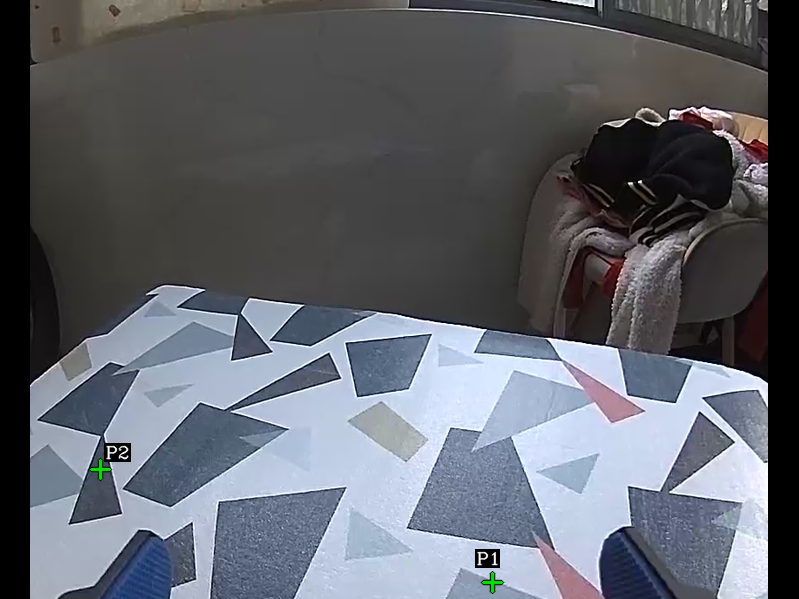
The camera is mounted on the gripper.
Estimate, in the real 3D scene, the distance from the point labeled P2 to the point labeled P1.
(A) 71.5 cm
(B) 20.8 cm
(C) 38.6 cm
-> (C) 38.6 cm
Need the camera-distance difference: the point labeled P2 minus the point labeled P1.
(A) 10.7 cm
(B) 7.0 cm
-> (A) 10.7 cm
